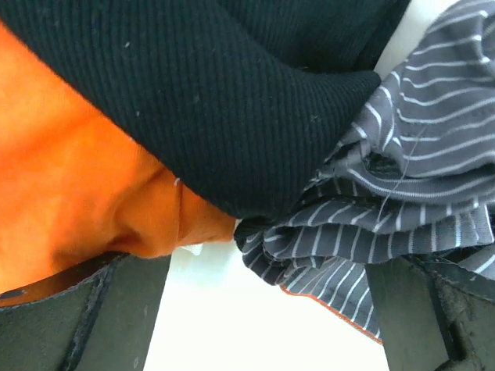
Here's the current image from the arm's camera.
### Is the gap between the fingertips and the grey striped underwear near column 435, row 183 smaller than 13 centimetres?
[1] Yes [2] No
[1]

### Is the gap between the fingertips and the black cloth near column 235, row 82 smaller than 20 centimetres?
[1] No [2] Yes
[2]

